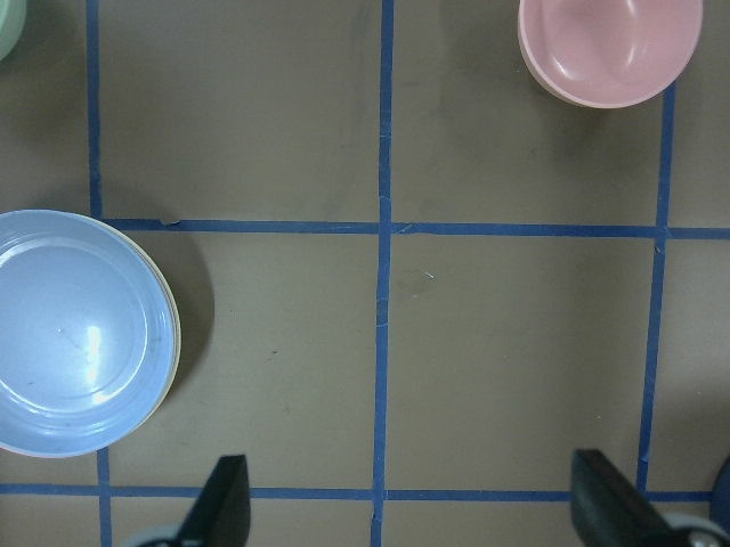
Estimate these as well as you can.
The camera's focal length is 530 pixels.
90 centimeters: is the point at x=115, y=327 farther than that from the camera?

no

